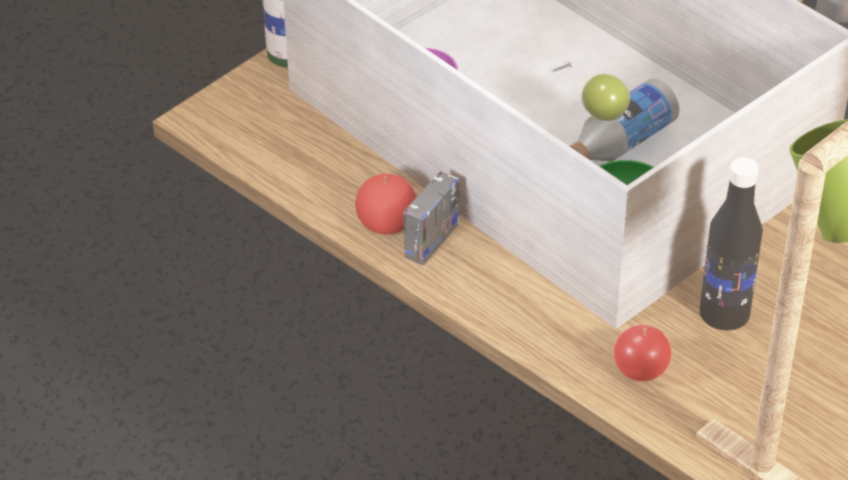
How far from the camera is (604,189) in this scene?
221.5 cm

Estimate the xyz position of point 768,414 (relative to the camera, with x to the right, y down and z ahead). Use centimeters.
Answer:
(36.3, 18.4, 209.8)

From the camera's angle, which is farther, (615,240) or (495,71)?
(495,71)

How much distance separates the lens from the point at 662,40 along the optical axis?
104.33 inches

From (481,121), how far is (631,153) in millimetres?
294

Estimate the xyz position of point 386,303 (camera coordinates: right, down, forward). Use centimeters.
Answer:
(-6.2, 10.4, 326.9)

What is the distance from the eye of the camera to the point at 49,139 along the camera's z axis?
3.572m

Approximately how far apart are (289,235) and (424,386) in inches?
16.33

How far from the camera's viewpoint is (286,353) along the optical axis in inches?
125.65

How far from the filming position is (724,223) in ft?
7.325

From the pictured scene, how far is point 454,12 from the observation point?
276.9 cm

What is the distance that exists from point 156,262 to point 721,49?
1.173 meters

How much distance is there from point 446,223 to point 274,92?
1.196ft

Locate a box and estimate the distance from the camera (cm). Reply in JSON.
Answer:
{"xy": [431, 218], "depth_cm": 238.2}

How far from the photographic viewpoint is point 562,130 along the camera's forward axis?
2587 mm

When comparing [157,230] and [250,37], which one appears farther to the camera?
[250,37]

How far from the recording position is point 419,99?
2.419m
